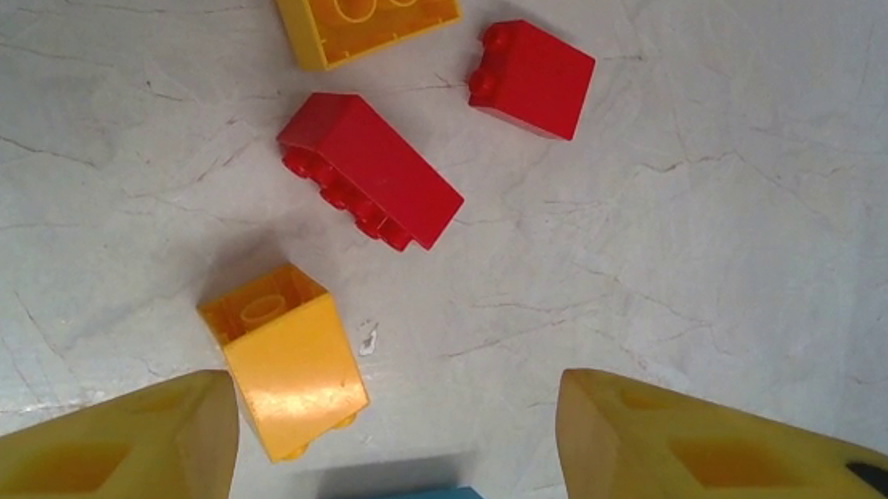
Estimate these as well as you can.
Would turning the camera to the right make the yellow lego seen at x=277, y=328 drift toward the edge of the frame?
Yes
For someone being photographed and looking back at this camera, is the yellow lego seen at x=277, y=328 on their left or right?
Right
